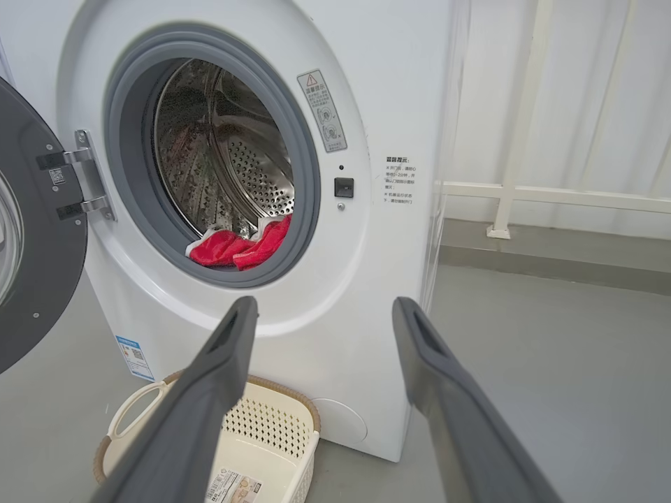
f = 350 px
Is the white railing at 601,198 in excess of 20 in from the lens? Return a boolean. True
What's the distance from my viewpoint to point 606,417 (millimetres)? 624 mm.
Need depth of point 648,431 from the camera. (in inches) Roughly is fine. 23 in.
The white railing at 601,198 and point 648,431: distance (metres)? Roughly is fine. 0.65 m.
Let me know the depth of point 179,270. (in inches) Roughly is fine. 21 in.
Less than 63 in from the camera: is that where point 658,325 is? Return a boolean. True
